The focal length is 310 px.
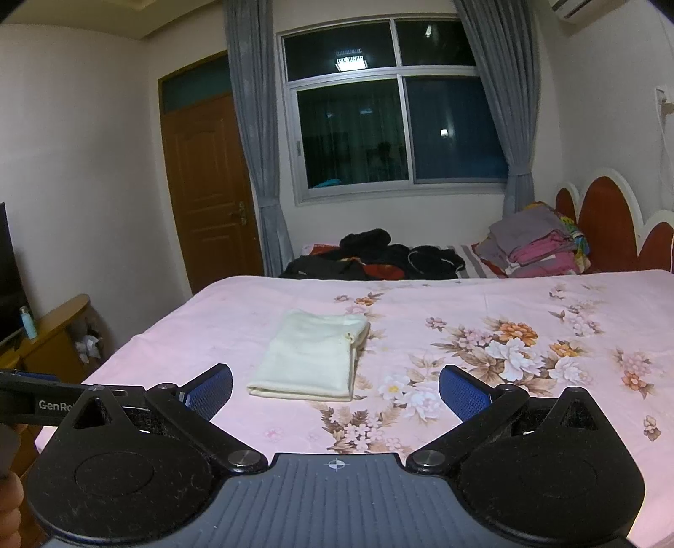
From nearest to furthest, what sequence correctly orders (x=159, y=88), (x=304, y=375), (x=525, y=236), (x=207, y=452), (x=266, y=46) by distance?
(x=207, y=452) < (x=304, y=375) < (x=525, y=236) < (x=266, y=46) < (x=159, y=88)

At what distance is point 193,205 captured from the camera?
99.48 inches

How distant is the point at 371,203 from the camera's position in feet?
7.528

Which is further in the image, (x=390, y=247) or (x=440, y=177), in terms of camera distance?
(x=440, y=177)

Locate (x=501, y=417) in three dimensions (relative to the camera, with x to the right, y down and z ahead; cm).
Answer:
(4.3, 3.3, 6.9)

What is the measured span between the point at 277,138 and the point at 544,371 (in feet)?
7.523

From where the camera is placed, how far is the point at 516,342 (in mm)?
577

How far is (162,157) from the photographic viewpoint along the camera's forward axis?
240.2 centimetres

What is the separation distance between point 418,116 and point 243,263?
1.855 metres

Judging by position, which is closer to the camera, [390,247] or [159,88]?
[390,247]

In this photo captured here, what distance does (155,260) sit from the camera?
2.540 meters

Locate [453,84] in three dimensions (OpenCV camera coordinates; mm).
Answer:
(871, -1547, 1857)

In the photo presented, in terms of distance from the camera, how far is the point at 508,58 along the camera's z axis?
1550 millimetres

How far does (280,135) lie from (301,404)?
7.321 ft

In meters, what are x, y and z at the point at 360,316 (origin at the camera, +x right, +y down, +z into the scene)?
(0.057, 0.061, 0.759)

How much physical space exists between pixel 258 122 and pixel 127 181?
1.245 metres

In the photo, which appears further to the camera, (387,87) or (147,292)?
(147,292)

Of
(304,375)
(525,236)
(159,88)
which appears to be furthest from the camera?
(159,88)

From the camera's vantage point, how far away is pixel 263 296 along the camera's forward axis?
0.924m

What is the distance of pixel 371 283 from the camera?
96.6 cm

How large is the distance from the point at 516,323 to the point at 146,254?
279.0cm

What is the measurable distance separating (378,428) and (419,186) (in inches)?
82.34

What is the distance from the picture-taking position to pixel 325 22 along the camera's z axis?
178.2 cm
